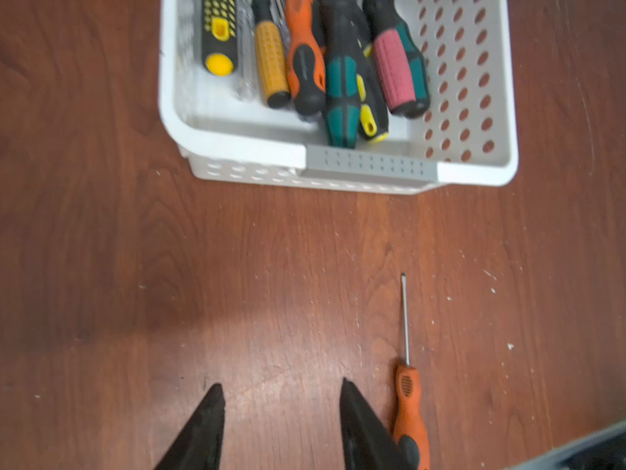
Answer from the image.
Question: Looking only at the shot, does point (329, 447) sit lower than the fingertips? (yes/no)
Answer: Yes.

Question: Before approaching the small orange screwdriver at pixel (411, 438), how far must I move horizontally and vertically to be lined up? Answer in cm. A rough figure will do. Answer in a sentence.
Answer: To aim the arm at the small orange screwdriver at pixel (411, 438), jog it 10 cm right and 13 cm down.

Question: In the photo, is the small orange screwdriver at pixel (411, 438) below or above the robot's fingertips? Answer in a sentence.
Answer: In the photo, the small orange screwdriver at pixel (411, 438) is below the robot's fingertips.

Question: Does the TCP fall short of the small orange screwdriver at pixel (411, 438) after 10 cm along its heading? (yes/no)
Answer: No

